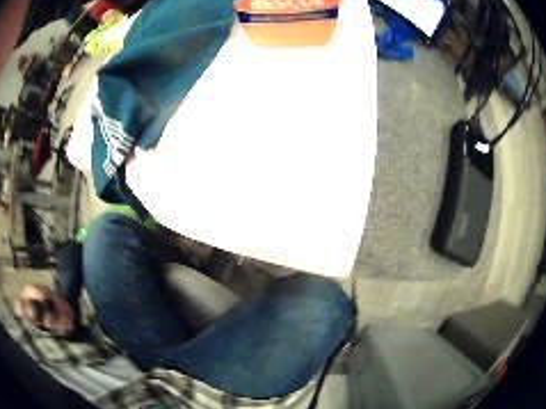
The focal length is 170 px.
> How far is the point at x=234, y=225 from where the picture was taken in millimeters?
Approximately 173 mm.
> Compared with the point at x=362, y=263, is the point at x=323, y=316 farther from the camera? Reply YES or NO.
YES
> camera to the point at x=302, y=108 distance pls
In millimeters, please.
About 153 mm.
> Next: the point at x=117, y=129 or the point at x=250, y=30, which is closer to the camera?
Looks like the point at x=250, y=30.
> What distance separates the point at x=346, y=94 from the camera in millimeters?
It's about 143 mm away.
